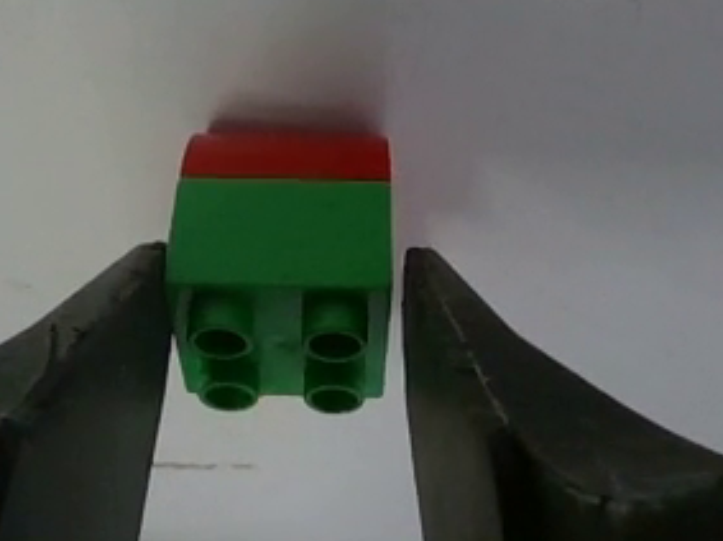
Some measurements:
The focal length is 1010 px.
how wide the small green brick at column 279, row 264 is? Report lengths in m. 0.03
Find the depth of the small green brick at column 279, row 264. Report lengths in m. 0.14
